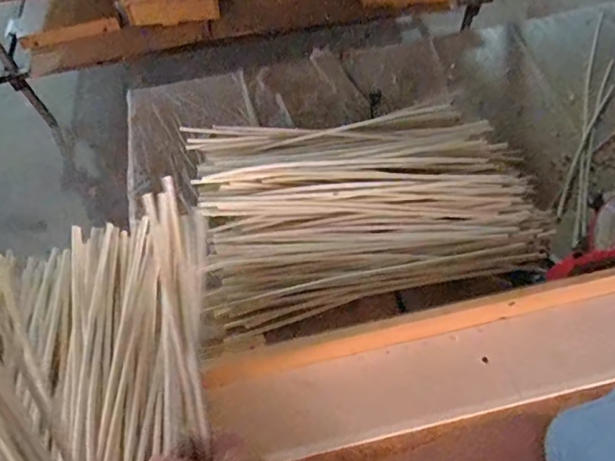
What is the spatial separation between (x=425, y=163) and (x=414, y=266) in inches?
6.82

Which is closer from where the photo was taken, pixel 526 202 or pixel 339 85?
pixel 526 202

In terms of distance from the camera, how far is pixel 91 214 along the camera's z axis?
1789 millimetres

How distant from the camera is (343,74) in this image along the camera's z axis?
40.98 inches

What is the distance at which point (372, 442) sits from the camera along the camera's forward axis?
20.82 inches

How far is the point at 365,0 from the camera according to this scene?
2.015 m

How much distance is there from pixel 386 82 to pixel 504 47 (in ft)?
0.901

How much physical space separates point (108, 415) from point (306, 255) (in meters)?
0.356

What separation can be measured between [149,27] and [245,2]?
1.294 feet

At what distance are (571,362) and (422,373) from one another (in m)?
0.176

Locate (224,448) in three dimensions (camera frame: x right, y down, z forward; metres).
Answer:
(-0.065, 0.171, 0.380)

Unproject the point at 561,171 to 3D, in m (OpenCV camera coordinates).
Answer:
(0.466, -0.108, 0.893)

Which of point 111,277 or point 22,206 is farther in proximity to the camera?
point 22,206

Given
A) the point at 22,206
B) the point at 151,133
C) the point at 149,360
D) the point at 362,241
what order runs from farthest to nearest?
the point at 22,206 → the point at 151,133 → the point at 362,241 → the point at 149,360

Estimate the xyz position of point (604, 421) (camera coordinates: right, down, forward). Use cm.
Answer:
(20.3, 13.1, 33.3)

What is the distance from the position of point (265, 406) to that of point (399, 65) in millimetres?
802

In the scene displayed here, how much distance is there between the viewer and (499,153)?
0.796 metres

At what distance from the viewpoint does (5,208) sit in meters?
1.988

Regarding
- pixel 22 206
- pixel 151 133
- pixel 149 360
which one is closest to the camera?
pixel 149 360

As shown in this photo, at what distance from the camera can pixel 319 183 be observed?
0.776m

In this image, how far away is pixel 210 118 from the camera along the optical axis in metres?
1.042

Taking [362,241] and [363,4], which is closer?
[362,241]

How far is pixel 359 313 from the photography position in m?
0.742
